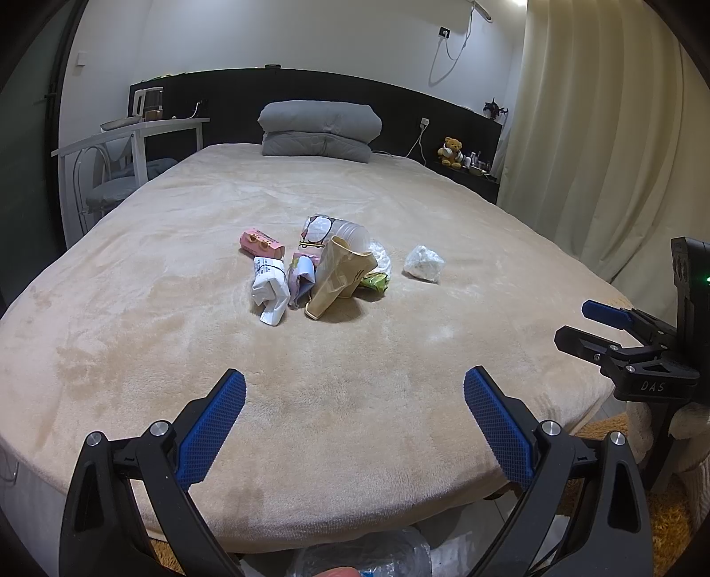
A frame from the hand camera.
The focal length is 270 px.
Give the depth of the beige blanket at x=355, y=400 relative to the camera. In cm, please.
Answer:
It's about 22.7 cm away.
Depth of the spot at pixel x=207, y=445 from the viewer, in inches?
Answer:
It's 2.7 in away.
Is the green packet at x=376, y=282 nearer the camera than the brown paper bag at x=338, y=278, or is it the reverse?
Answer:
I'd say the brown paper bag.
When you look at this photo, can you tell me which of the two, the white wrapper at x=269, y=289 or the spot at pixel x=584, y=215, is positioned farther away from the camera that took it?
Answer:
The spot at pixel x=584, y=215 is deeper.
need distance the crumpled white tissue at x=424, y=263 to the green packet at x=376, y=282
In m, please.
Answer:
0.104 m
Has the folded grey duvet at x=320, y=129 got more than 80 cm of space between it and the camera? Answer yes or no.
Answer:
Yes
